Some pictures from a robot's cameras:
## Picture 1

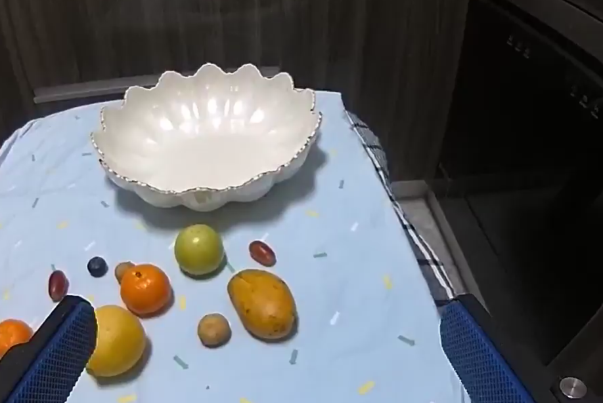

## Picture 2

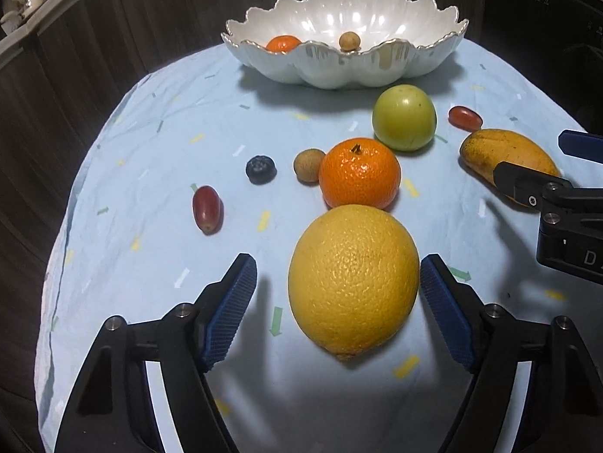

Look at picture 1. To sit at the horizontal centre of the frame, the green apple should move right.
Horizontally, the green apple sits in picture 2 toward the right.
